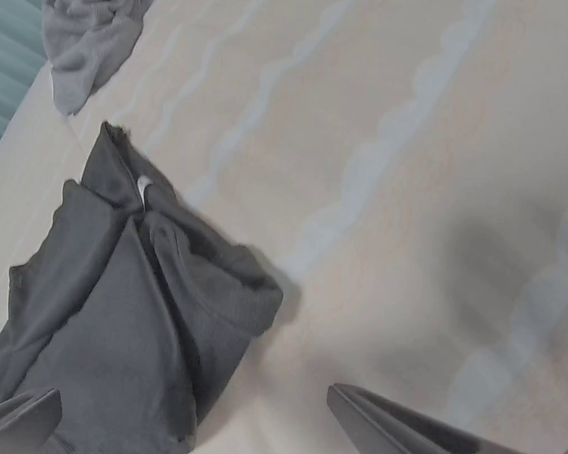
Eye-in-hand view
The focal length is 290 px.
What is the distance between the camera and the point at (37, 25) (centimetres)? Roughly is fine.
90 centimetres

Work out whether the point at (189, 96) or the point at (298, 393) is the more distant one.
The point at (189, 96)

Report the depth value at the point at (73, 48). [centimetres] Roughly is fine.
26 centimetres

What's the 3D distance the point at (246, 423) to the point at (73, 48) (centimetres)? Roughly is fine.
41 centimetres

Could you figure out which of the point at (101, 338) and the point at (246, 423) is farther away?
The point at (101, 338)

What distance is the point at (95, 430) from the camera at (centimetres)? Roughly is fine.
11 centimetres

